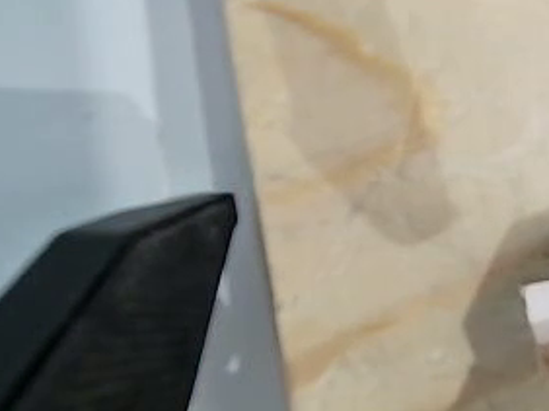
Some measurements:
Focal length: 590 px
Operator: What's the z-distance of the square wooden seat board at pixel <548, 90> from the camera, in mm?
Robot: about 103 mm
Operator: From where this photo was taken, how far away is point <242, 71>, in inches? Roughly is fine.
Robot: about 4 in
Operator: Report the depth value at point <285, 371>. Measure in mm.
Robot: about 88 mm
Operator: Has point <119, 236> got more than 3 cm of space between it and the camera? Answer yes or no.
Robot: yes
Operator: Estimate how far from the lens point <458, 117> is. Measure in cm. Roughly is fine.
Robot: about 10 cm
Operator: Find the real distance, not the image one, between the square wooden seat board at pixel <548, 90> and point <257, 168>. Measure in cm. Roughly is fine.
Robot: about 6 cm
